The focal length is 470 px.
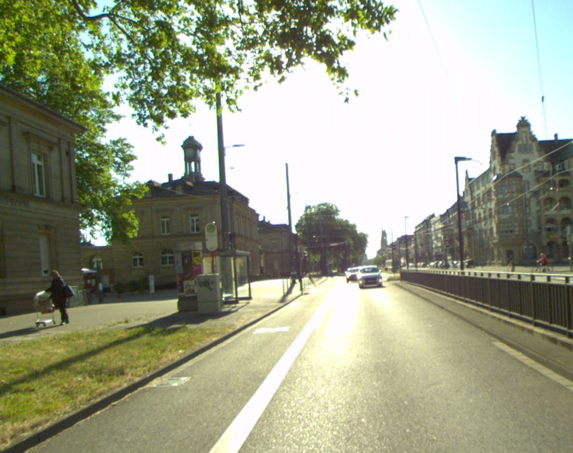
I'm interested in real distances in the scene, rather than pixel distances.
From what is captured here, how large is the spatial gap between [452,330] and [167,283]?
152 feet

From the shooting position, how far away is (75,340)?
12481mm

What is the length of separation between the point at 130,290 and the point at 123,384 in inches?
1567

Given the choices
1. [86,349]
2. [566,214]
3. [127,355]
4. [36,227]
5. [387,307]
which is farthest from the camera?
[566,214]

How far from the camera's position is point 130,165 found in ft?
128

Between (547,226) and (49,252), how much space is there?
73.8 meters

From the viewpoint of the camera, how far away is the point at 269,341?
11242mm

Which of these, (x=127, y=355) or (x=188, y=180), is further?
(x=188, y=180)

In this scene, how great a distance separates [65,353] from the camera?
34.6 feet

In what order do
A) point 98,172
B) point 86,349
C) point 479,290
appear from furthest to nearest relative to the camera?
point 98,172, point 479,290, point 86,349

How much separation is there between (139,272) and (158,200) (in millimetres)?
8329

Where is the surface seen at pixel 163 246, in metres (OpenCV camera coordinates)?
(-13.16, 2.49, 55.37)

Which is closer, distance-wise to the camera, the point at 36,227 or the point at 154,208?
the point at 36,227

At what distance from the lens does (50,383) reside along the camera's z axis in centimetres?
756

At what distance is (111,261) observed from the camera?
62006mm

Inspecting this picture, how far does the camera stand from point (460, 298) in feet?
45.7

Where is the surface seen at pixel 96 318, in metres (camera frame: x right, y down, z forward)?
(-7.06, 3.63, 19.17)

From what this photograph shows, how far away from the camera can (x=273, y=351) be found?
386 inches

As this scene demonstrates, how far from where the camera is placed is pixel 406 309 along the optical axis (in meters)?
15.7

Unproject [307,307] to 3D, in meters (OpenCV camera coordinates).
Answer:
(1.06, 3.58, 20.46)

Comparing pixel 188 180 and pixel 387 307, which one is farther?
pixel 188 180

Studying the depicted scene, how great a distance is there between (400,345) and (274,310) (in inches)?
429

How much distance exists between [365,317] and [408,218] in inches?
735
